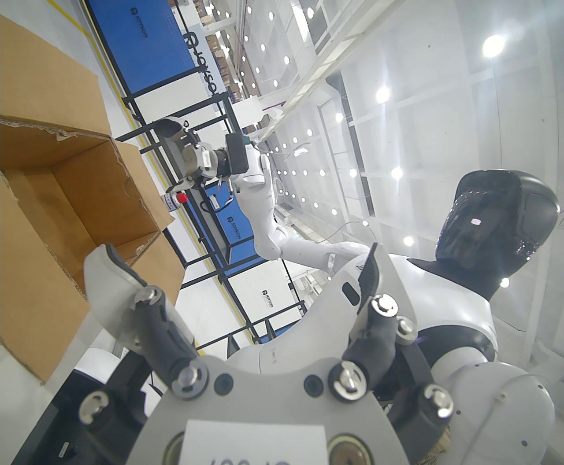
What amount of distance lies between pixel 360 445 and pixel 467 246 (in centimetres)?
53.1

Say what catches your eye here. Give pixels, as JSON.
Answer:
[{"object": "red cap", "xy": [182, 198]}]

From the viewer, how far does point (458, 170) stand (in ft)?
14.16

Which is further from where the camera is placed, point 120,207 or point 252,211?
point 252,211

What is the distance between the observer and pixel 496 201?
379mm

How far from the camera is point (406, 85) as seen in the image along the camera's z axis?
425.3cm

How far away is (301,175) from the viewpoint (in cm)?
724.6

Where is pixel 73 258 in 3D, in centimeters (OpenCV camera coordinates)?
(-39.8, 4.6, 40.8)

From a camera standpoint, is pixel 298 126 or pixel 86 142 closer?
pixel 86 142

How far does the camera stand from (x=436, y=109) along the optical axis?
403.3 centimetres

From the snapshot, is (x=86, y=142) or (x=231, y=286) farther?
(x=231, y=286)

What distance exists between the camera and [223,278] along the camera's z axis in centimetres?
341.5

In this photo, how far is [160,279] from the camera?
0.41m

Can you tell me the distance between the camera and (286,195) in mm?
7464

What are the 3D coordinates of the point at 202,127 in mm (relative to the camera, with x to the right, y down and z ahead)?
(-419, -678, 1293)

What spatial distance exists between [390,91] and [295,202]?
4.02m

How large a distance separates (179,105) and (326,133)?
15.191 ft

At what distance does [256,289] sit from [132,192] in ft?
10.86
